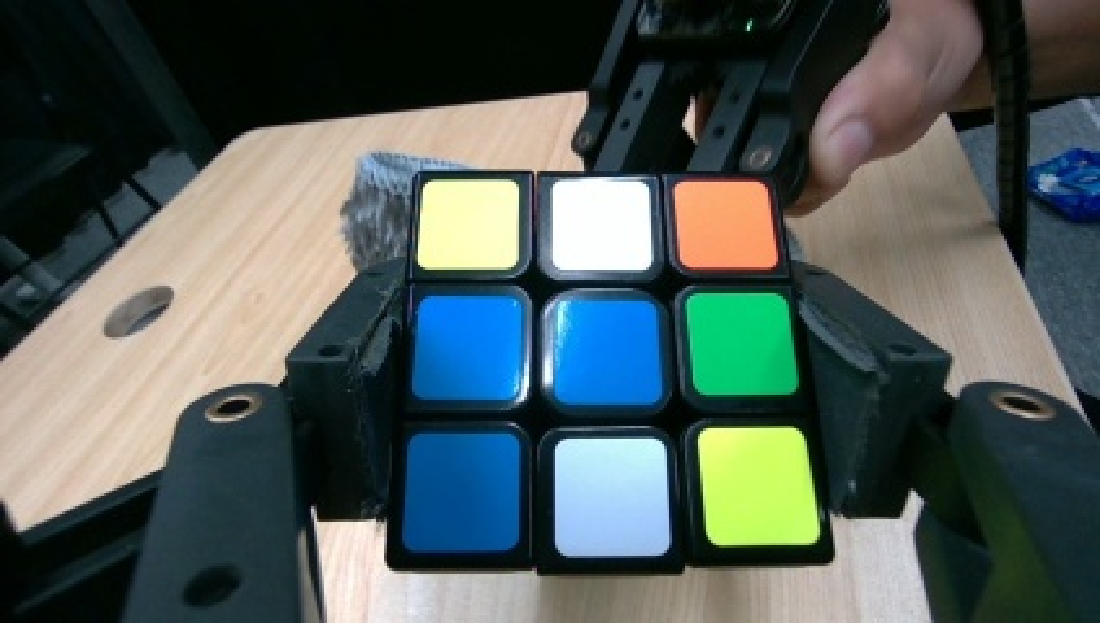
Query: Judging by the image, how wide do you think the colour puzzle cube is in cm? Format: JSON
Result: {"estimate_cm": 5.9}
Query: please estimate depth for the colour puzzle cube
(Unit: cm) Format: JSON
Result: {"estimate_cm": 7.9}
